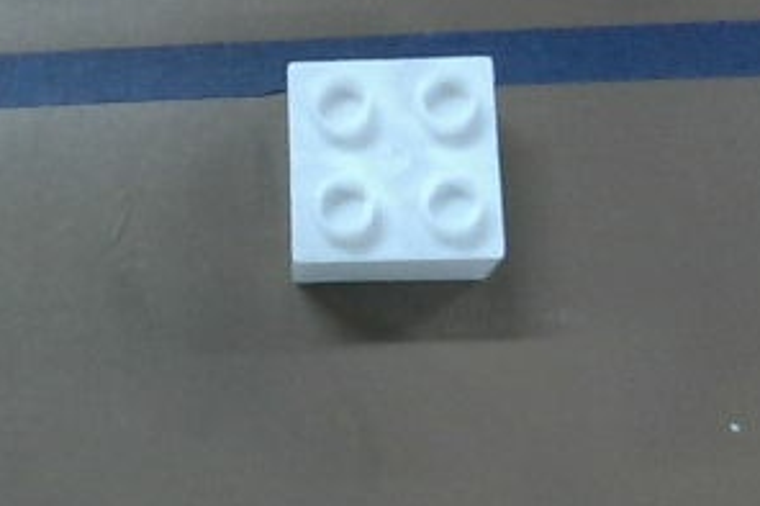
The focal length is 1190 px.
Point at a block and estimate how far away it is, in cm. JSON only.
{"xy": [396, 173], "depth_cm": 18.2}
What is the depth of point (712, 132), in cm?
20.0
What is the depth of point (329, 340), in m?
0.20
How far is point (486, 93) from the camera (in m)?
0.18
